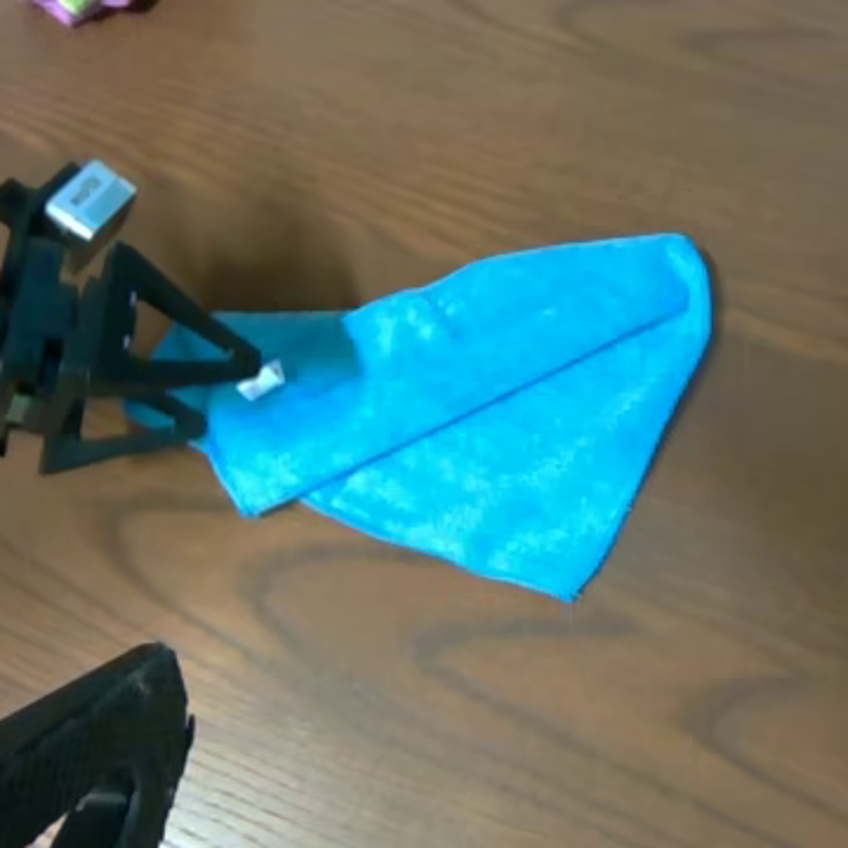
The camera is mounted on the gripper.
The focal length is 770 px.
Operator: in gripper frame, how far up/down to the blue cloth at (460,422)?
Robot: You'd move 10.8cm down.
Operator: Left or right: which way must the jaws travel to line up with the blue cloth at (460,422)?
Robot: For the blue cloth at (460,422), it's left.
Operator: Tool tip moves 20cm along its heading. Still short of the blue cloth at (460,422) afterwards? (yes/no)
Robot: Yes.
